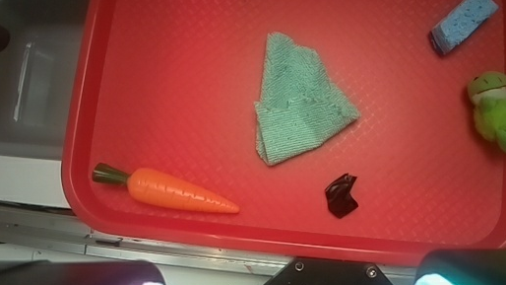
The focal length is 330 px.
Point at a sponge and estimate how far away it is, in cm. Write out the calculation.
Position in the image: (476, 8)
Endpoints: (453, 9), (473, 31)
Span in pixels = √((473 - 453)² + (31 - 9)²) = 30 px
Physical span ≈ 2.7 cm
Distance from the camera = focal length · physical span / span in pixels = 330 · 2.7 / 30 = 29.7 cm
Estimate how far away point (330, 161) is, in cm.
29.4
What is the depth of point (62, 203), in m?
0.30
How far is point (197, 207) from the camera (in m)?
0.28
